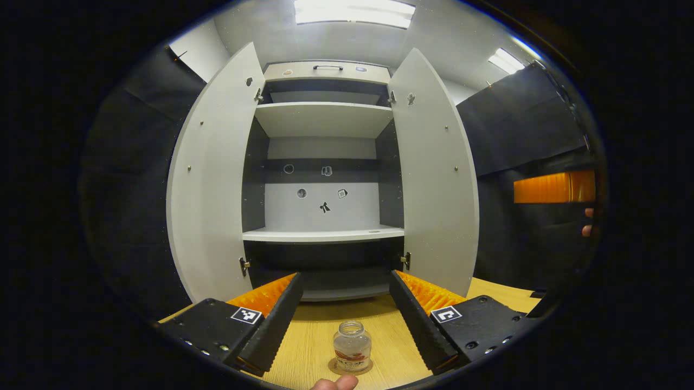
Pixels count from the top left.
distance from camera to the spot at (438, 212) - 332mm
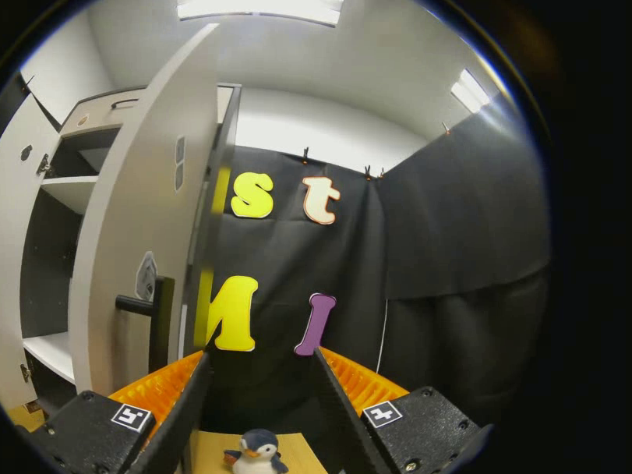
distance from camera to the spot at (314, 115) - 1382mm
